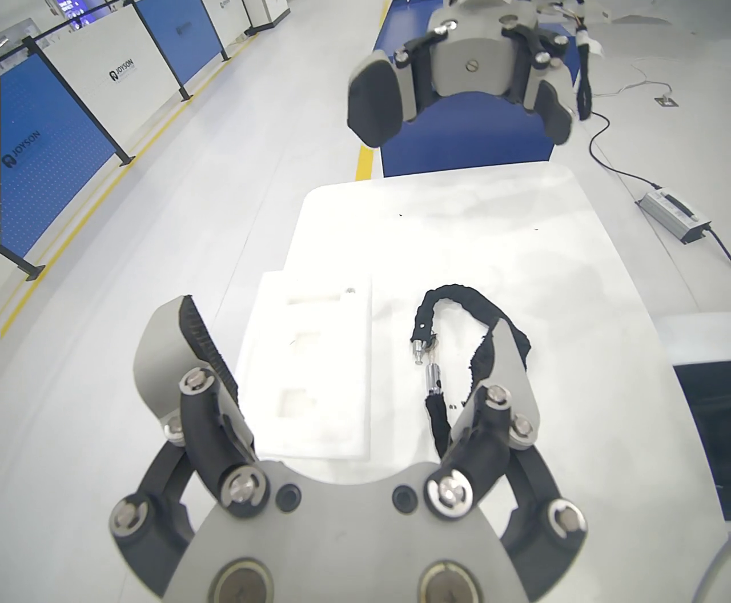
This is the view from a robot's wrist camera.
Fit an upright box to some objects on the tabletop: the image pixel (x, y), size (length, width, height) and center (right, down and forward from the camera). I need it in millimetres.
white foam tray: [302, 374]; [293, 202, 44]; [-90, 78, 420] mm

